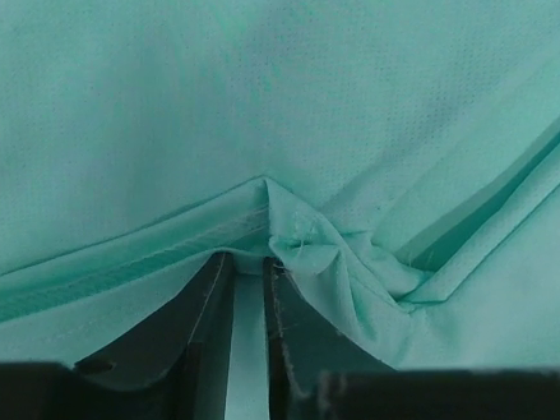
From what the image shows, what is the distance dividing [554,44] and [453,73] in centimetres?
3.1

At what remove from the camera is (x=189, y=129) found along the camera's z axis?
14.3cm

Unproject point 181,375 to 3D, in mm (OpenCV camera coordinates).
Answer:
(-14, 23, 70)

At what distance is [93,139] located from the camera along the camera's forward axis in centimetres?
14.0

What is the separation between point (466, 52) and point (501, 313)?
0.294ft

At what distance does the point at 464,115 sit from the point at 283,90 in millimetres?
54

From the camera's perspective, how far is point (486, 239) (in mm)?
161

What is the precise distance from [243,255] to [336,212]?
32 mm

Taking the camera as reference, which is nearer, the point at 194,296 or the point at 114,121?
the point at 194,296

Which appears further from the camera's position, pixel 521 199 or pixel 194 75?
pixel 521 199

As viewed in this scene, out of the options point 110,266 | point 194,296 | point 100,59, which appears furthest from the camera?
point 110,266

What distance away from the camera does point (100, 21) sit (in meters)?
0.128

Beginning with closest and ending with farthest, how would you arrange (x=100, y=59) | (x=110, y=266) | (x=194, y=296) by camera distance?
(x=194, y=296)
(x=100, y=59)
(x=110, y=266)

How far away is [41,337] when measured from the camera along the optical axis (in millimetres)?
159

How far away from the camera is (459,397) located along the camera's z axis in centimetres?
3.4

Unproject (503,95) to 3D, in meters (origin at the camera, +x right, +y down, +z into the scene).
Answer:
(0.066, -0.034, 0.145)

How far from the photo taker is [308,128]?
14.4 cm

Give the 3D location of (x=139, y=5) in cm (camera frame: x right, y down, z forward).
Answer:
(-3.7, -5.4, 12.8)

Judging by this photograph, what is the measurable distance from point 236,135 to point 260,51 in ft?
0.082

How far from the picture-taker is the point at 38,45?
0.423ft

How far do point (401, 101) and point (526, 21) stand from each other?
41 millimetres

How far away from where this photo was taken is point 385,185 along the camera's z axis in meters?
0.151

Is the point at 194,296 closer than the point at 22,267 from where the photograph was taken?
Yes
